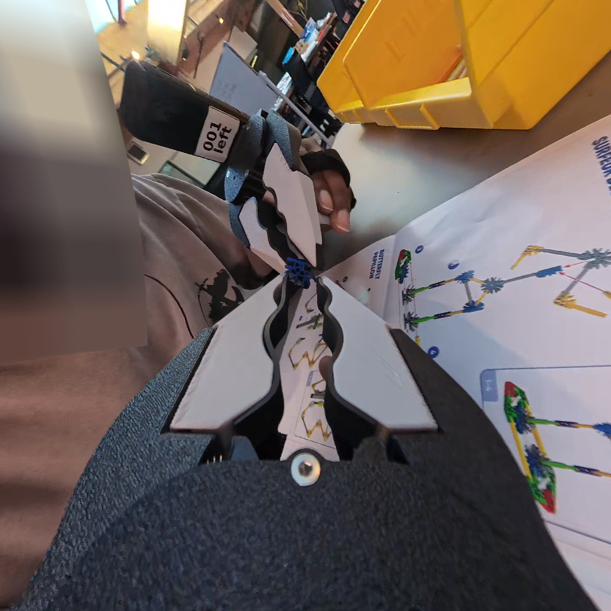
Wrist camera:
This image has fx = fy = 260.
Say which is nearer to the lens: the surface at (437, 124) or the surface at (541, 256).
The surface at (541, 256) is closest.
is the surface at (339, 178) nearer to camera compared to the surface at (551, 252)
No.
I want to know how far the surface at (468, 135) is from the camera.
Approximately 8.3 inches.
